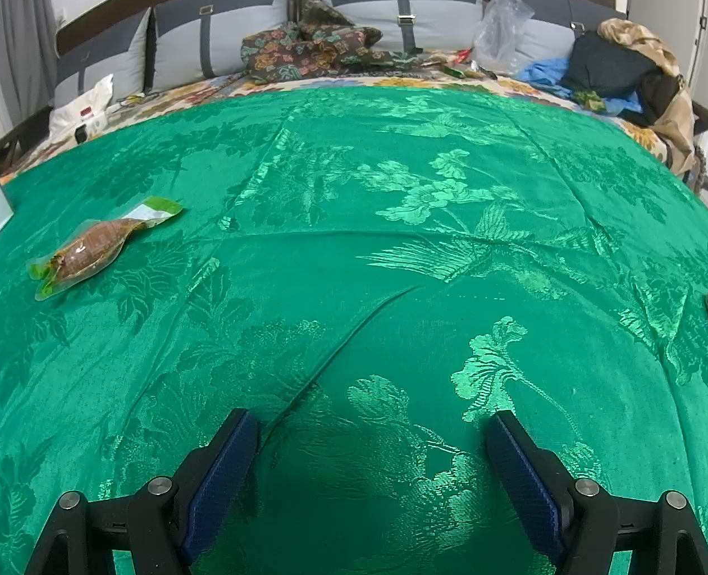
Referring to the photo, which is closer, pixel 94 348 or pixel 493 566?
pixel 493 566

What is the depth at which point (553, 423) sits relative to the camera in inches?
4.24

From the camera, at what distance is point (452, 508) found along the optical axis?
0.091 metres

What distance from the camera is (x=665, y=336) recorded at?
0.423 ft

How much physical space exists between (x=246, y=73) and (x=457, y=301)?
1.109 metres

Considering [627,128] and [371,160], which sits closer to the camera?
[371,160]

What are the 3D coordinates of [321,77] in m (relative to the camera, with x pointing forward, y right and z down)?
(0.769, -0.085, -0.539)

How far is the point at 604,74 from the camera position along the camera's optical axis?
2.295 ft

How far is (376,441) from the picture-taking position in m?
0.110

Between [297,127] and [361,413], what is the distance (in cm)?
28.8

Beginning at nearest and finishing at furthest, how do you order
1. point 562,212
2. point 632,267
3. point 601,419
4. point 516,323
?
point 601,419 < point 516,323 < point 632,267 < point 562,212

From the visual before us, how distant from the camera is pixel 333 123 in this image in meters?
0.315

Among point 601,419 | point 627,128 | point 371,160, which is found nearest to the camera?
point 601,419

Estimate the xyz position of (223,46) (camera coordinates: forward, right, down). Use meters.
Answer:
(0.904, -0.442, -0.827)

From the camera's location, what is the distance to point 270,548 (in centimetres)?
8.4

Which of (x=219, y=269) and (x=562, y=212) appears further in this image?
(x=562, y=212)

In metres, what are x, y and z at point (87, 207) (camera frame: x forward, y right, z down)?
(0.258, -0.258, -0.086)

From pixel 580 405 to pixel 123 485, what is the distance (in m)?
0.184

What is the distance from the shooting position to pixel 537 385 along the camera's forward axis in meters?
0.119

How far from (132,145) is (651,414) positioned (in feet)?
1.806

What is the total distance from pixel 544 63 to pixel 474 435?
1.241 metres

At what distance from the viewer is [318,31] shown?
2.904 feet

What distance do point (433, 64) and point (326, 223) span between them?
0.866m
